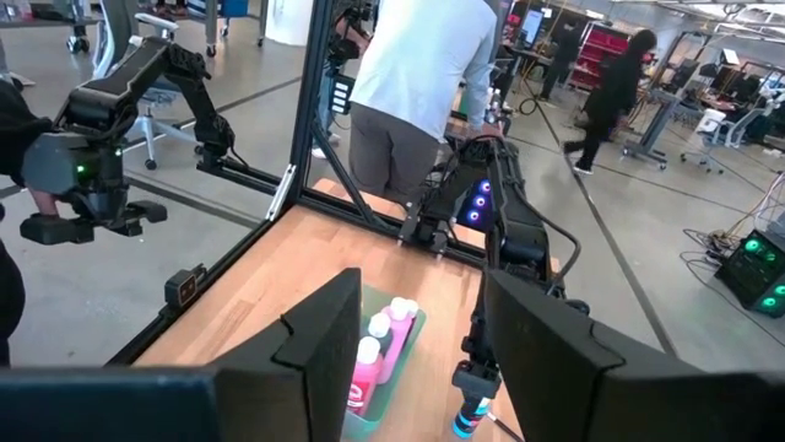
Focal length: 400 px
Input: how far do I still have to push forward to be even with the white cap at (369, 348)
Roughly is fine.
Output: Estimated 32cm.
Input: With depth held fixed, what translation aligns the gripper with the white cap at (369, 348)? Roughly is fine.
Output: Move 4cm to the left and 28cm down.
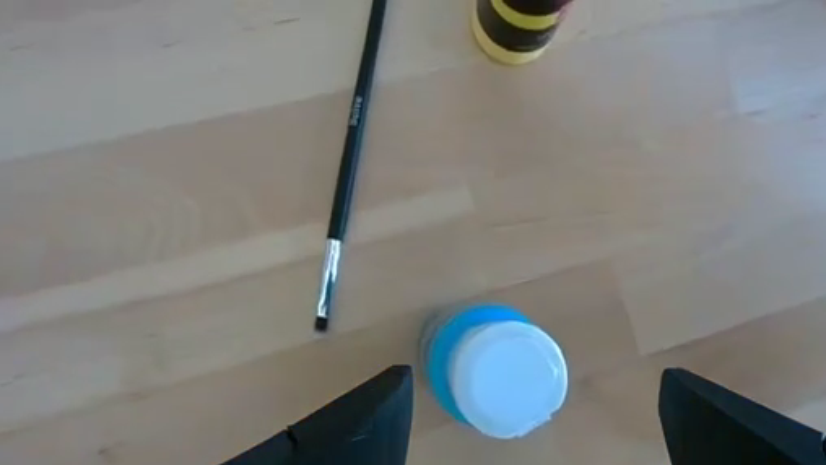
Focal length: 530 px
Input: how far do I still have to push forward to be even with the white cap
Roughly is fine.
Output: Estimated 1cm.
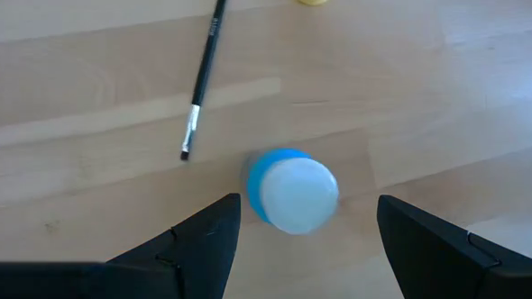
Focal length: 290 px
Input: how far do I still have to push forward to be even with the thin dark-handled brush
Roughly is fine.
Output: Estimated 10cm.
